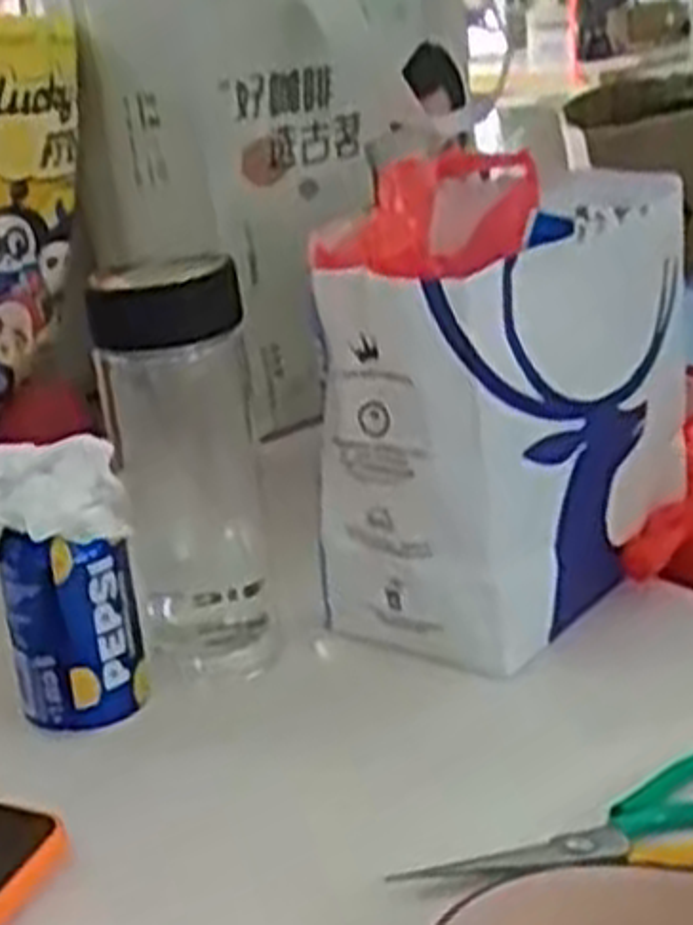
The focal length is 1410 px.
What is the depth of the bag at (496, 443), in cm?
75.8
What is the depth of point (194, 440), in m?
0.70
